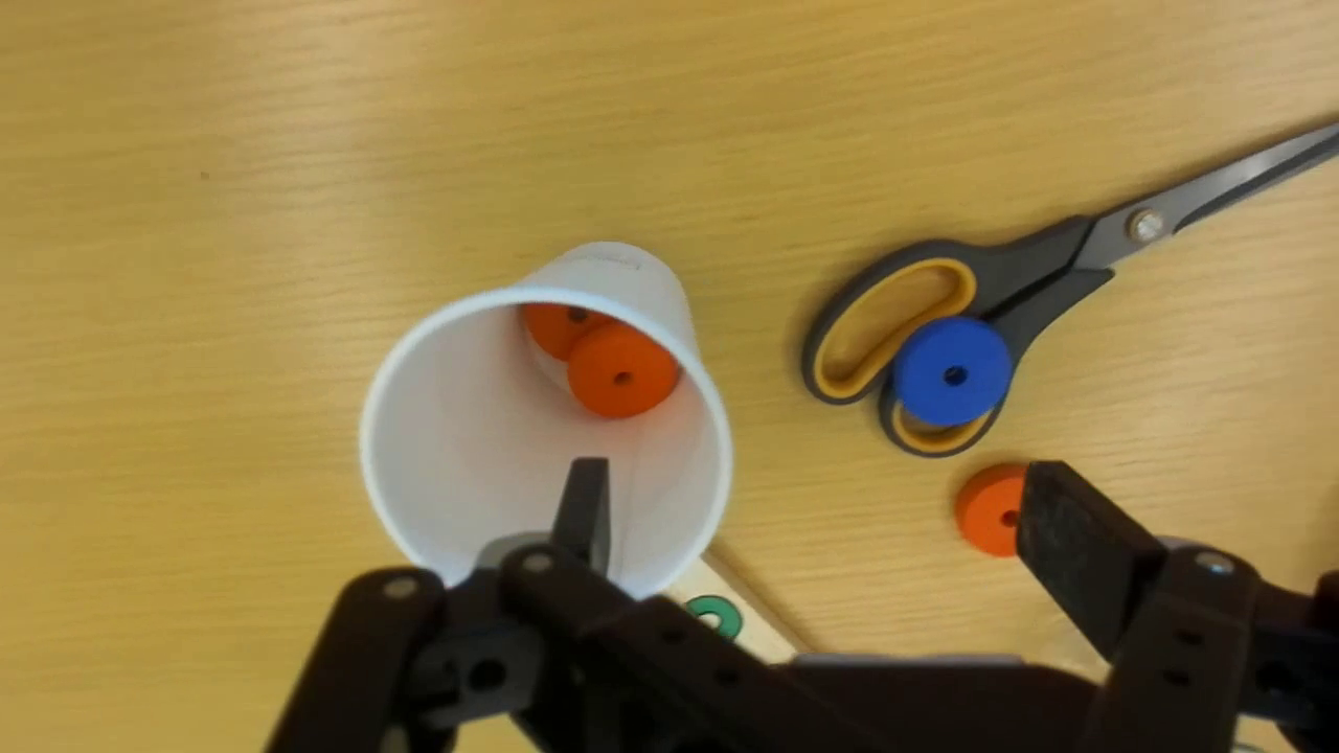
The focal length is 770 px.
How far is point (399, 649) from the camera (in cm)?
9.5
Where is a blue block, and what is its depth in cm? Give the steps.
Location: (940, 364)
Opposite edges: (893, 373), (1012, 373)
Size in the image = 1012 - 893 = 119 px
Actual size ≈ 3.8 cm
Depth = focal length · actual size / size in the image = 770 · 3.8 / 119 = 24.6 cm
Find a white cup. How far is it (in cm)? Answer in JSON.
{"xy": [472, 438], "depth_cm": 21.5}
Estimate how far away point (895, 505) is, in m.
0.302
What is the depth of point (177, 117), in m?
0.259
